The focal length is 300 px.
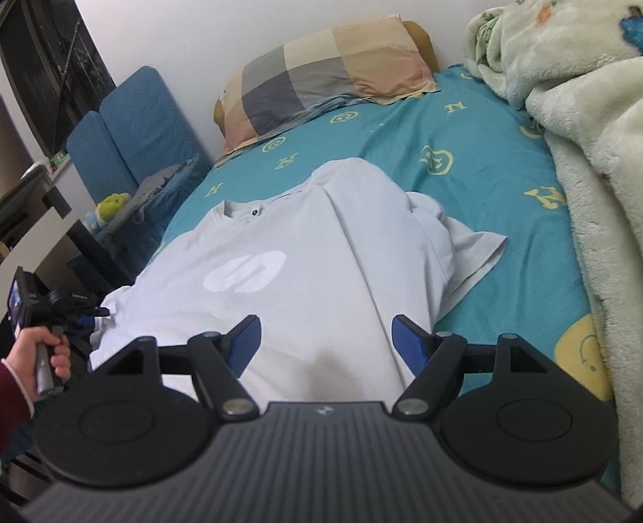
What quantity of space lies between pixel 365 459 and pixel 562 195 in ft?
1.070

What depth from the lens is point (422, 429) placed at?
4.8 centimetres

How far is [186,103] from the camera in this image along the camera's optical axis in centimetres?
106.5

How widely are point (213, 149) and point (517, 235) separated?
1250 mm

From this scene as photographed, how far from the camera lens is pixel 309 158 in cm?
54.5

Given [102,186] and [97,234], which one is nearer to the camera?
[97,234]

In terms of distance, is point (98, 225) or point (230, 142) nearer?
point (230, 142)

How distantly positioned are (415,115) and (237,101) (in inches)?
22.92

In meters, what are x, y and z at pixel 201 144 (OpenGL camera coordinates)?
(-0.555, 0.470, -1.188)

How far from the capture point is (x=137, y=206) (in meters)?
0.869

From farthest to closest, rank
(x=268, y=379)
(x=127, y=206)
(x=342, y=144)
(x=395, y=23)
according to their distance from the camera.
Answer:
(x=127, y=206) > (x=395, y=23) > (x=342, y=144) > (x=268, y=379)

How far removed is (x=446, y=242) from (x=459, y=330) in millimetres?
66

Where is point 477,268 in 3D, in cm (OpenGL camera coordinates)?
(12.8, -1.5, -23.3)

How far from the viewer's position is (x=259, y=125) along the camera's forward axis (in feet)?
2.635

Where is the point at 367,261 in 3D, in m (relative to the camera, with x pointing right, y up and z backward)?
(0.032, -0.009, -0.238)

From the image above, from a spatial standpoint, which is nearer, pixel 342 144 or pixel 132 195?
pixel 342 144

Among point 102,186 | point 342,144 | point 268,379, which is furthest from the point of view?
point 102,186

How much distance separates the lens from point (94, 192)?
3.740ft

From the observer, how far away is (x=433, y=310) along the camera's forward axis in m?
0.182

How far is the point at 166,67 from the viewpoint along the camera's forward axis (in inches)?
37.34

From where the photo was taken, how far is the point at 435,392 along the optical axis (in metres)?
0.061

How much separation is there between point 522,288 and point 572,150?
12.9 centimetres

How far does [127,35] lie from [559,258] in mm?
1555
